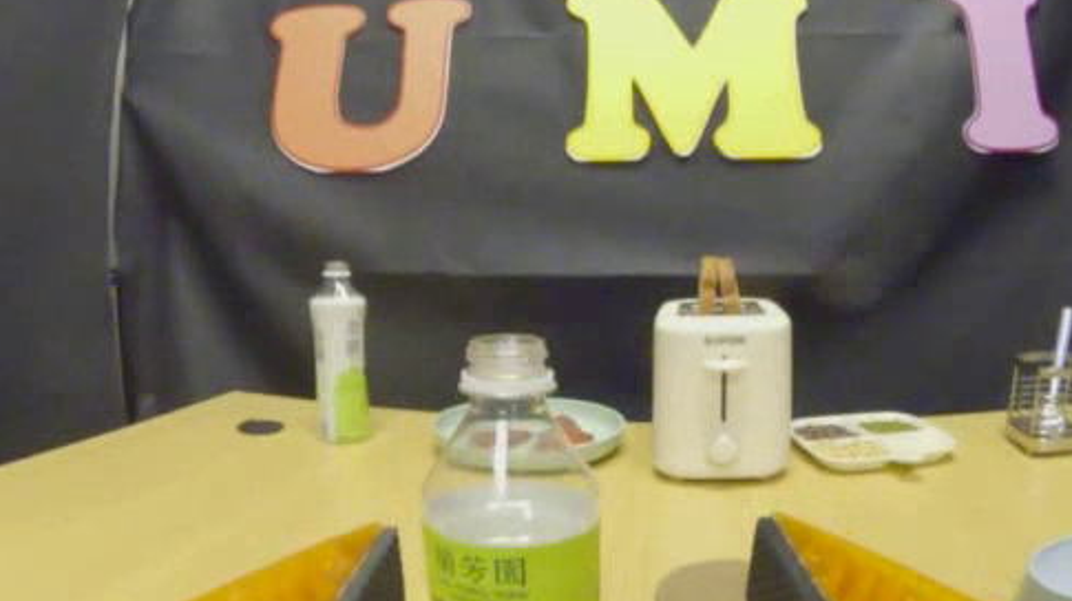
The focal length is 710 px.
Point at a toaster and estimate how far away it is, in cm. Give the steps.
Position in the image: (715, 336)
Edge pixels: (653, 382), (790, 382)
Size in the image = 790 − 653 = 137 px
True size ≈ 11.7 cm
Distance from the camera = focal length × true size / size in the image = 710 × 11.7 / 137 = 60.6 cm
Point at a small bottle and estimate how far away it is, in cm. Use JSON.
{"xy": [509, 484], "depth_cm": 20.1}
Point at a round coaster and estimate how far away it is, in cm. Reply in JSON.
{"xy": [706, 591], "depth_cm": 37.1}
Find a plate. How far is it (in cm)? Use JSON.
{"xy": [597, 418], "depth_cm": 75.3}
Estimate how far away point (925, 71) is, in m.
0.856
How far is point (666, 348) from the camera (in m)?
0.599
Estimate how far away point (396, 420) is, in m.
0.790
